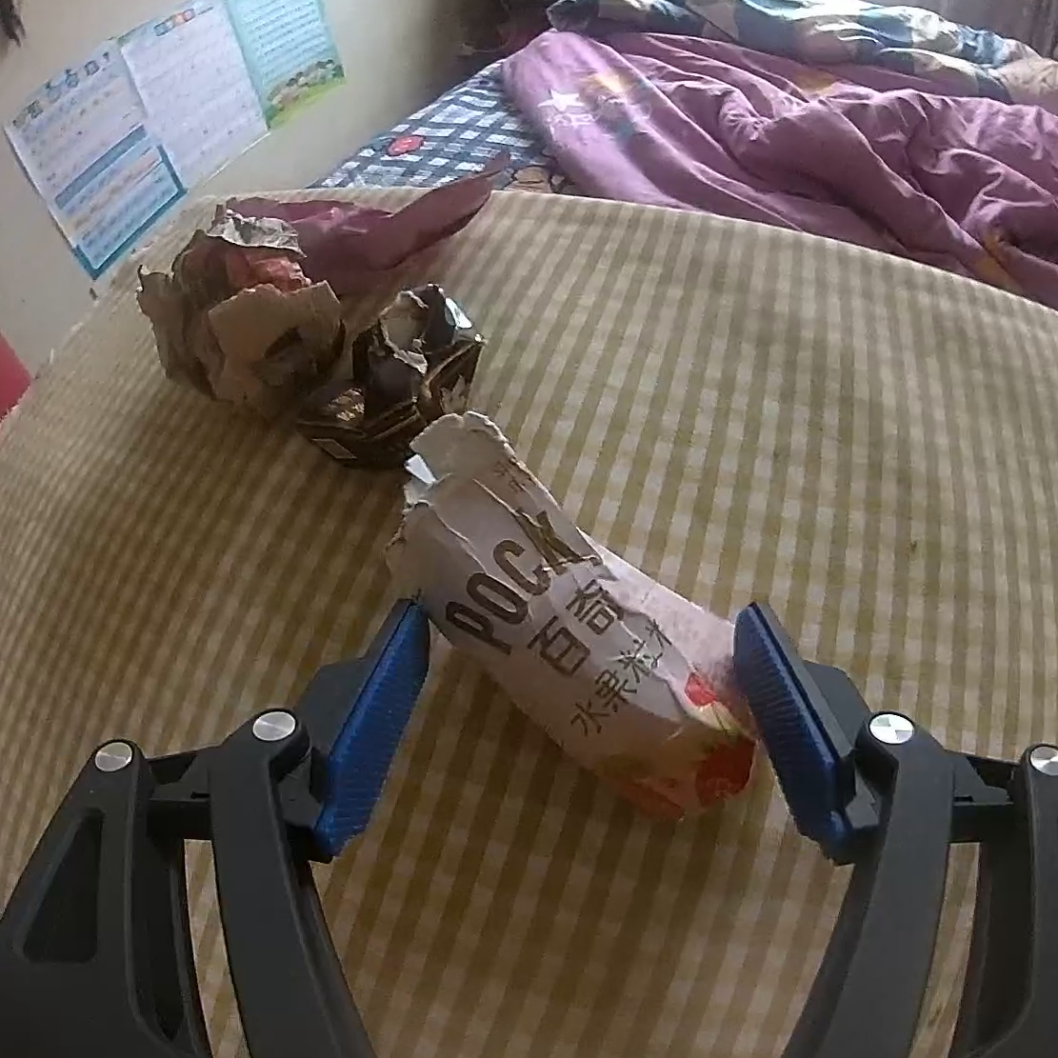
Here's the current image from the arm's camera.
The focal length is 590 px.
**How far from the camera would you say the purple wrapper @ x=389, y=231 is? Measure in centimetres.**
Around 20.8 centimetres.

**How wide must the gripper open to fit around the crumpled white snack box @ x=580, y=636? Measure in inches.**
Probably around 1.4 inches.

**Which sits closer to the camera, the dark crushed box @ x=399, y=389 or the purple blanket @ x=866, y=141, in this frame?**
That would be the dark crushed box.

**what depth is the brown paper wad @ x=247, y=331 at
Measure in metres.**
I'd say 0.160 metres.

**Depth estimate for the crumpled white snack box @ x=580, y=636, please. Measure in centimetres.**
Approximately 10.7 centimetres.

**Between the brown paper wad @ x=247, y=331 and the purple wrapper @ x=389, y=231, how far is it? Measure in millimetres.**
Best guess: 76 millimetres.

